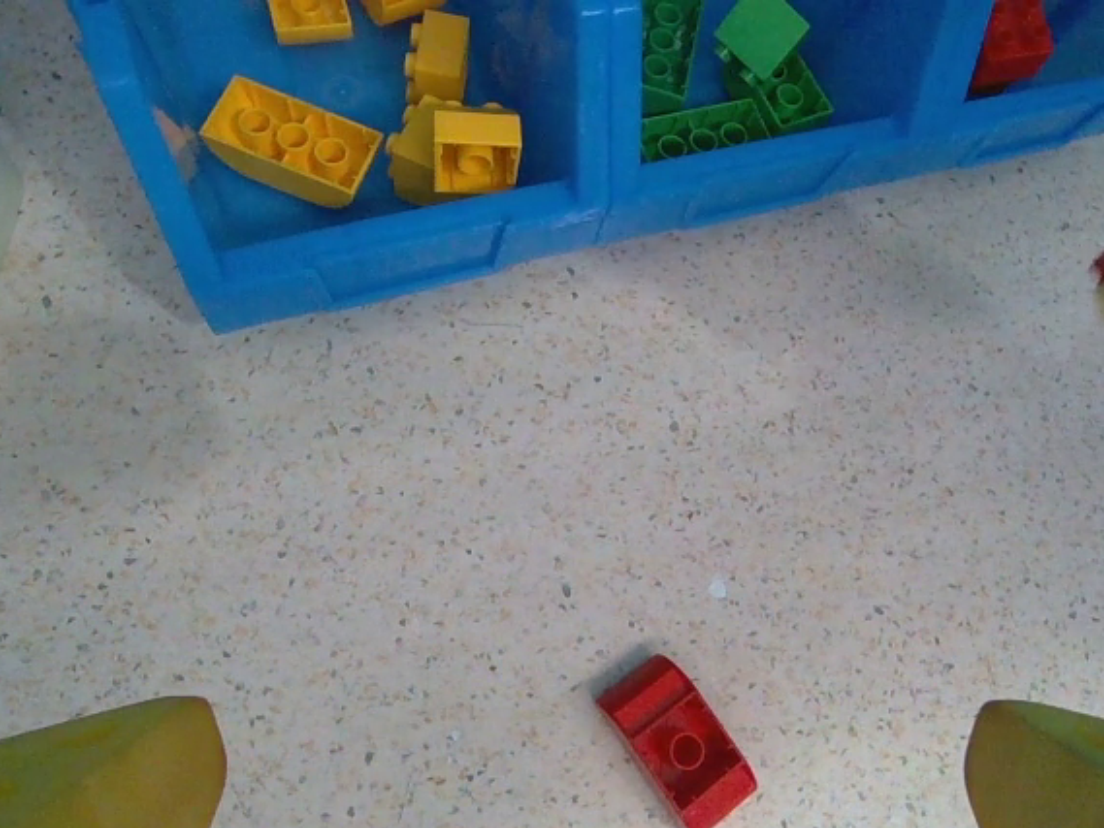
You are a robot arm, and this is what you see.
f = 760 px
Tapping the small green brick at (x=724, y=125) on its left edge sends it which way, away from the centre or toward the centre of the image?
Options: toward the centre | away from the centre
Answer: away from the centre
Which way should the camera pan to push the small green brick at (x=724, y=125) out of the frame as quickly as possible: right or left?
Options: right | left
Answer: left
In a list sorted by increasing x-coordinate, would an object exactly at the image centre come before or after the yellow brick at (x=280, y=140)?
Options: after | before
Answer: after
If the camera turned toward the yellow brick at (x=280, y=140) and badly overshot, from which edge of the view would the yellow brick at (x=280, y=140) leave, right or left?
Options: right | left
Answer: right
